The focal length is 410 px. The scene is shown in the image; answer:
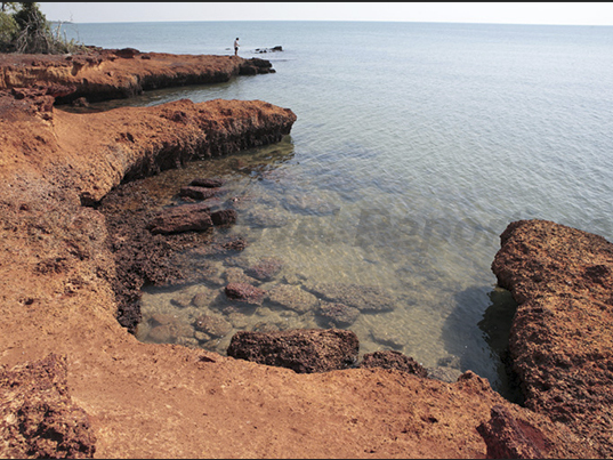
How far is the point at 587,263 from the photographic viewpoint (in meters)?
9.74

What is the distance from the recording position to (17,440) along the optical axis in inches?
175

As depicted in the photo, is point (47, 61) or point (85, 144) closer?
point (85, 144)

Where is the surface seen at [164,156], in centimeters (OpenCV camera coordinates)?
(-628, -324, 1781)

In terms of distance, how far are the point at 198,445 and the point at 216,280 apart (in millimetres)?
6491

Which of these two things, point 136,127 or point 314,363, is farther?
point 136,127

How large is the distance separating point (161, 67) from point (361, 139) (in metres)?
21.8

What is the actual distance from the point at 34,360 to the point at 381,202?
12.8 metres

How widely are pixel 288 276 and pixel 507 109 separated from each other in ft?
92.5

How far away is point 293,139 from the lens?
2388 cm

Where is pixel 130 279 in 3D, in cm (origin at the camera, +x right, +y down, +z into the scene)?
(-458, 128, 1042)

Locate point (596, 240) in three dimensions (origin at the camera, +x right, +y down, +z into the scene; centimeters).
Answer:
(733, 26, 1052)

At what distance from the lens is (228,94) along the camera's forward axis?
3450 centimetres

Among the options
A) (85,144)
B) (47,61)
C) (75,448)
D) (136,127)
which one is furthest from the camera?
(47,61)

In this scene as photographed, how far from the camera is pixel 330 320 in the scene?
10.1 meters

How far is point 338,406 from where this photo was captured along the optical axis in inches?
248

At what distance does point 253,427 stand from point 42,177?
381 inches

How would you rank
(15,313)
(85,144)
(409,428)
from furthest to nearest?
1. (85,144)
2. (15,313)
3. (409,428)

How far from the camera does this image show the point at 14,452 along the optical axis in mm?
4339

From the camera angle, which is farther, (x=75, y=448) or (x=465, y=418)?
(x=465, y=418)

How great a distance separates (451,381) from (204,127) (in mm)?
16055

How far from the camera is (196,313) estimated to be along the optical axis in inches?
395

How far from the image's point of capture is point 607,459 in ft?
19.4
